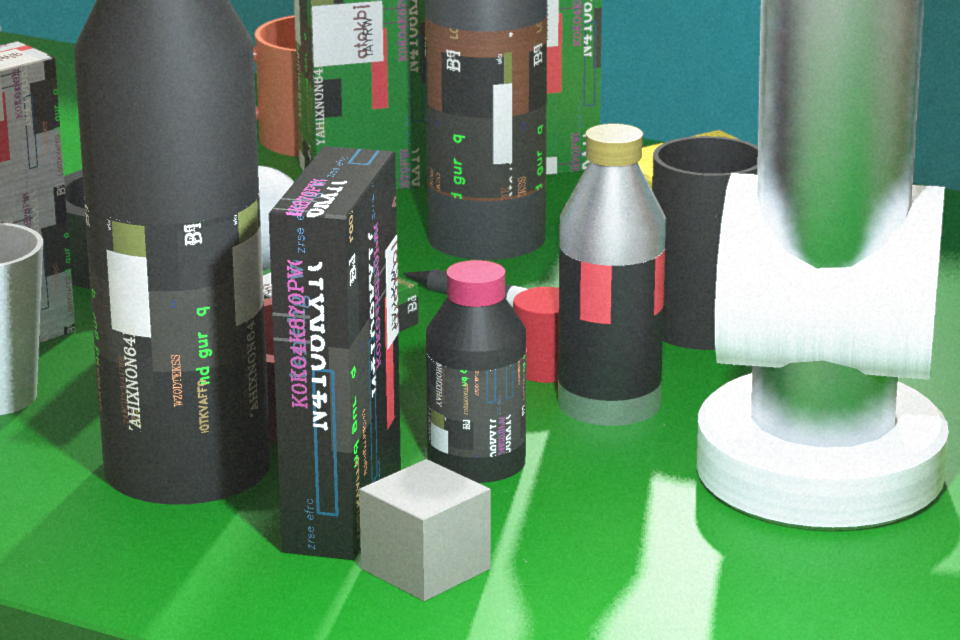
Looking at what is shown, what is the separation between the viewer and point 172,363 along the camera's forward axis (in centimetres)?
128.8

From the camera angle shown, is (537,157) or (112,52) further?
(537,157)

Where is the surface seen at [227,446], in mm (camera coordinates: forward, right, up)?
(1316, -129, -65)

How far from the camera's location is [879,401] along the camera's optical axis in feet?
4.260

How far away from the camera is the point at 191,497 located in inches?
51.94

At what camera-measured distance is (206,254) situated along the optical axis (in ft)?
4.165

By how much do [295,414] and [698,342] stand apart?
333 mm

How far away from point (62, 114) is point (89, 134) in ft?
2.068

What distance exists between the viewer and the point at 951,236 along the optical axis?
65.05 inches

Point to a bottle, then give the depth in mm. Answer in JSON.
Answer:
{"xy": [611, 286], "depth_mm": 1369}

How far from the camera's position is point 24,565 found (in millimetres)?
1263

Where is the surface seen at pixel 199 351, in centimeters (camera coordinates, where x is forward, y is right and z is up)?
(128.8, -14.1, -1.6)

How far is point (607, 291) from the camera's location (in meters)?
1.370

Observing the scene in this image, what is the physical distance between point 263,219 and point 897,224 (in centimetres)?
45.3

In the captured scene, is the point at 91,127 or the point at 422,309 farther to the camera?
the point at 422,309

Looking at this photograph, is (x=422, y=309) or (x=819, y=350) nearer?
(x=819, y=350)

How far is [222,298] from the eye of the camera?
4.211ft

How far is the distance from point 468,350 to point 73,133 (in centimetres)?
61.7
